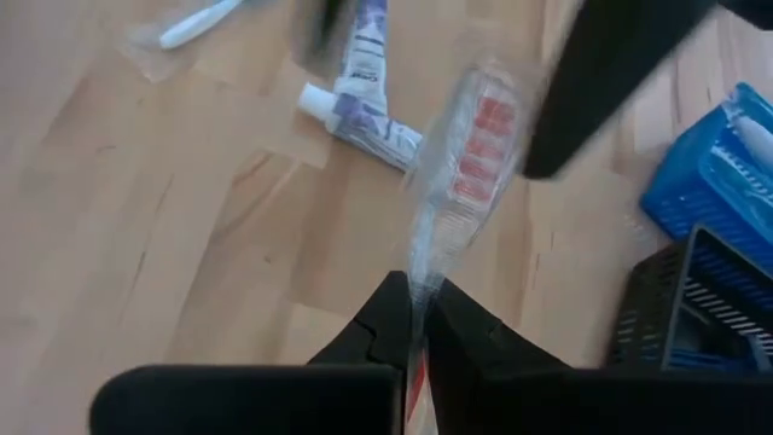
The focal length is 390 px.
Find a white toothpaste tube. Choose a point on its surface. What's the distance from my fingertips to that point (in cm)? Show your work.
Where the fingertips would meet: pixel (420, 286), depth: about 10.9 cm
White toothpaste tube: pixel (358, 122), depth: about 22.7 cm
Ahead = object depth - fingertip depth = 22.7 - 10.9 = 11.8 cm
Right of the fingertips: about -2.5 cm
Down from the fingertips: about -7.5 cm
Total distance = sqrt(ahead^2 + right^2 + down^2) = sqrt(11.8^2 + (-2.5)^2 + (-7.5)^2) = 14.2 cm
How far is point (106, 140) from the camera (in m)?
0.202
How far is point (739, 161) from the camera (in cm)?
29.1
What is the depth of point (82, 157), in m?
0.196
